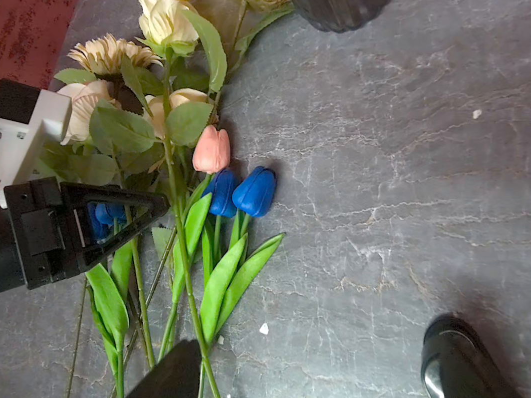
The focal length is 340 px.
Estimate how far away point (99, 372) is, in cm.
36.7
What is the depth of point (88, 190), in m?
0.27
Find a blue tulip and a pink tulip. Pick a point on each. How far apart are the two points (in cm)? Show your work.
Blue tulip: at (253, 195), depth ≈ 29.7 cm
Pink tulip: at (210, 158), depth ≈ 33.0 cm
Difference across the image ≈ 5.8 cm
Depth difference = 33.0 - 29.7 = 3.3 cm
Distance = sqrt(difference across the image^2 + depth difference^2) = sqrt(5.8^2 + 3.3^2) = 6.7 cm
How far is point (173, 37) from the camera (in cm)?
35.5
